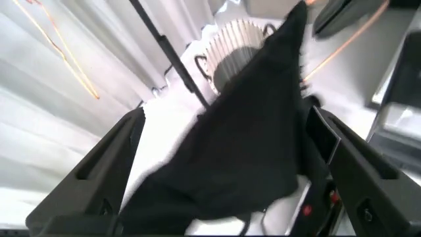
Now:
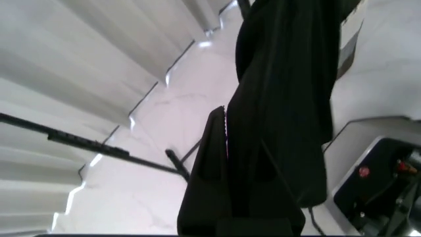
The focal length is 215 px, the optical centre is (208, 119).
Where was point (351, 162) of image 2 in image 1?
[296, 203]
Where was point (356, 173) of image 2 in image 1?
[301, 213]
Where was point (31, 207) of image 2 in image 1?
out of view
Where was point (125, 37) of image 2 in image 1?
[70, 105]
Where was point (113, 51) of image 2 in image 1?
[57, 121]
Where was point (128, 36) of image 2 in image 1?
[73, 104]
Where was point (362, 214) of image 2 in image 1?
out of view
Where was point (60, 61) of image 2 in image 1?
out of view
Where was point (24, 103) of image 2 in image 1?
out of view
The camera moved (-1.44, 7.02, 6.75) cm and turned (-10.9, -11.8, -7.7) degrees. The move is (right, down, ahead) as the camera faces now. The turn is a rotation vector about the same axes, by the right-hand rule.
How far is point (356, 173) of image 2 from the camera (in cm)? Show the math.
In image 1: (301, 213)
Lens distortion: small
Corrected for the turn = (301, 213) rotated by (10.9, 11.8, 7.7) degrees = (338, 190)
Disparity in x = 338 - 356 = -18 px
Pixels from centre = 338 - 208 = 130 px
Depth = (focal length · move right - pixels from centre · move ahead) / disparity = (215 · (-1.44) - 130 · 6.75) / (-18) = (-309.6 - 877.5) / (-18) = -1187.1 / (-18) = 65.9 cm
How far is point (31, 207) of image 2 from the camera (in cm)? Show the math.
In image 1: out of view, so can't triangulate
Depth ≈ 136.1 cm
